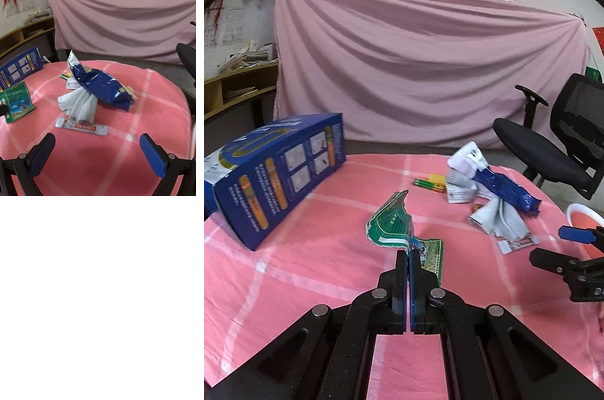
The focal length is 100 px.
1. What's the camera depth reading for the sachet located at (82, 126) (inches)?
5.5 inches
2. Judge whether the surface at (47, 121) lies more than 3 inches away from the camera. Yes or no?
yes
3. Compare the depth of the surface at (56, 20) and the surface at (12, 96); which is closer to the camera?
the surface at (12, 96)
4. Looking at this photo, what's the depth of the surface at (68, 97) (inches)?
6.6 inches
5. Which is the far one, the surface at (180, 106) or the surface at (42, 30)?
the surface at (42, 30)
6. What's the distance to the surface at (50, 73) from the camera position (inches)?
10.6 inches
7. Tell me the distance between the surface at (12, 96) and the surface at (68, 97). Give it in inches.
4.3 inches
